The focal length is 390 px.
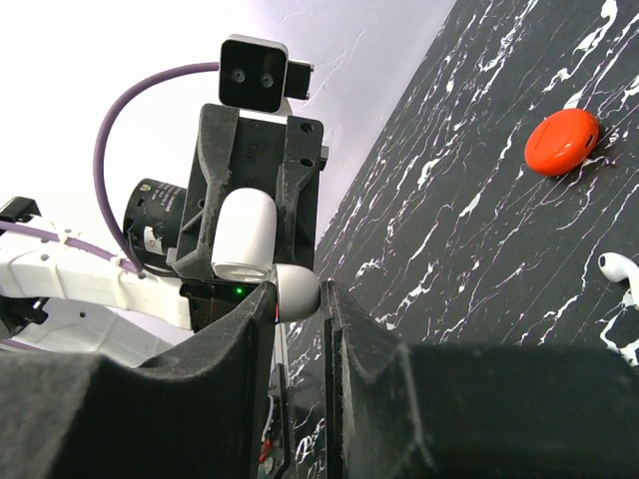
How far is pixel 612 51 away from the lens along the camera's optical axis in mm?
286

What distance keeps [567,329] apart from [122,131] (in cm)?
71.4

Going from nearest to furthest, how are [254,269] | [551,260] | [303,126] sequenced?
[254,269] < [303,126] < [551,260]

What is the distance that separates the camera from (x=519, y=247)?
0.284 meters

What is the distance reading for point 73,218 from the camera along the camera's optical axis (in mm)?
662

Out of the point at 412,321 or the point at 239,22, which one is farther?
the point at 239,22

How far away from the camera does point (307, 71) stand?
0.258 metres

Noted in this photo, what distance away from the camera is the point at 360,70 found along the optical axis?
69.8 cm

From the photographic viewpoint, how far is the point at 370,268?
0.498 metres

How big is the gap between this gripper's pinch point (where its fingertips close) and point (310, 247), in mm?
73

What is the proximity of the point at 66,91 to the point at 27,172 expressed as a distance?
0.161 m

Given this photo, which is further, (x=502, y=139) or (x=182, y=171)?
(x=182, y=171)

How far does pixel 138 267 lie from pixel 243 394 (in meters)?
0.289

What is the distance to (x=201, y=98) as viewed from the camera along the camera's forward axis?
2.234ft

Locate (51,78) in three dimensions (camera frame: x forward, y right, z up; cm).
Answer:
(63.1, -43.7, 26.8)

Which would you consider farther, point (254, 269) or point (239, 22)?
point (239, 22)

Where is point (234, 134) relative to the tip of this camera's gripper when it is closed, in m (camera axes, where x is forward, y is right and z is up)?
(0.067, -0.039, 0.077)

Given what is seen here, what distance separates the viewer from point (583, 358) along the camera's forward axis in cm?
3.4

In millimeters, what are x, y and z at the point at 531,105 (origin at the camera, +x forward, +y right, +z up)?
(345, 188, 122)

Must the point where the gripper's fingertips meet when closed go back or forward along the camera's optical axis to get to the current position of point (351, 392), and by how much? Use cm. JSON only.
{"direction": "back", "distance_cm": 9.4}

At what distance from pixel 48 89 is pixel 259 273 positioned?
2.326 feet

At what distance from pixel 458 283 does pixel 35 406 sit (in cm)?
32.9

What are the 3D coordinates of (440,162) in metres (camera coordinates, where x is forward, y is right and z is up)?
(0.453, 0.139, 0.094)

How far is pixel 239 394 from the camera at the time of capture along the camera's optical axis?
6.9cm

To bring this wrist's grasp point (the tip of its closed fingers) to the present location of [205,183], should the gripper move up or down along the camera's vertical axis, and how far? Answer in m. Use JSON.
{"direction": "up", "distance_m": 0.050}

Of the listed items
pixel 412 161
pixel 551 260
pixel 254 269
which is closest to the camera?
pixel 254 269

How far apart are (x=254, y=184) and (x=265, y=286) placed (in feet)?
0.360
